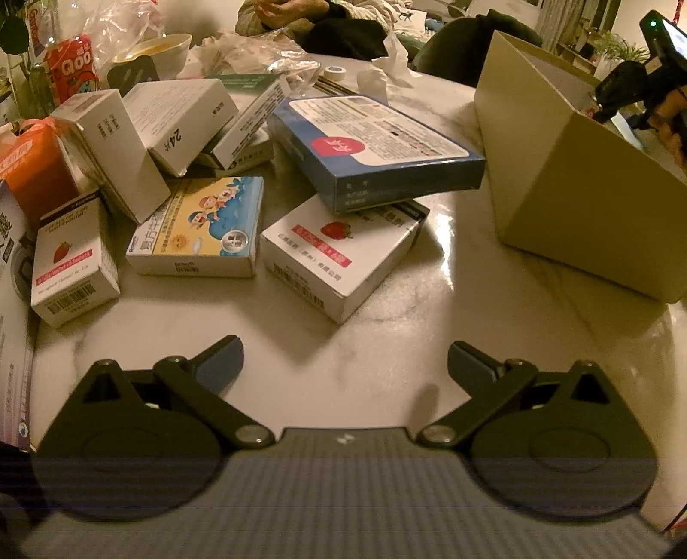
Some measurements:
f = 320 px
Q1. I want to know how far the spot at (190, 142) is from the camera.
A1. Close to 16.4 centimetres.

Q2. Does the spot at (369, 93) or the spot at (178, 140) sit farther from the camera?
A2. The more distant is the spot at (369, 93).

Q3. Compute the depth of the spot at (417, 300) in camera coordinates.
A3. 18.1 centimetres, roughly.

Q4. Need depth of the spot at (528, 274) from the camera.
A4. Estimated at 20.2 centimetres.

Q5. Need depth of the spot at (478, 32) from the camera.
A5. It's about 69.2 centimetres away.

